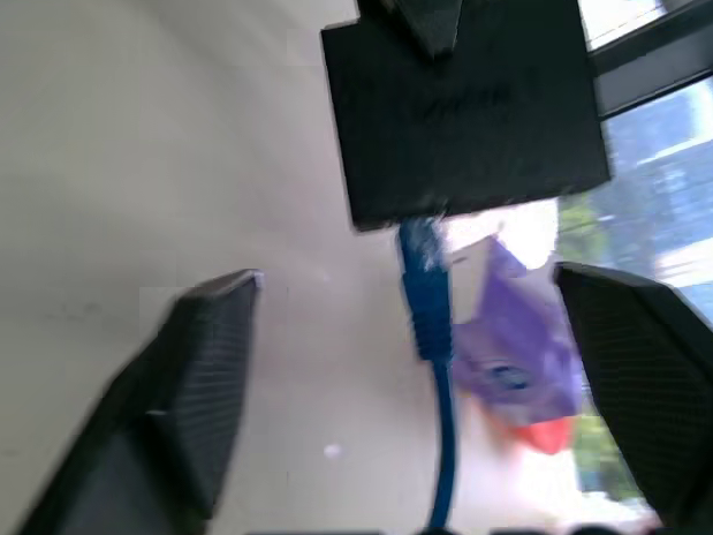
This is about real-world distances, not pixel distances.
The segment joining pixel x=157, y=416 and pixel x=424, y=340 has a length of 63 mm.
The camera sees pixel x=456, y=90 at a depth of 110 mm.
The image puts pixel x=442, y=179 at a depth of 114 mm.
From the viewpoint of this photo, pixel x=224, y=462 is 76 mm away.
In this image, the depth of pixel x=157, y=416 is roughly 61 mm.
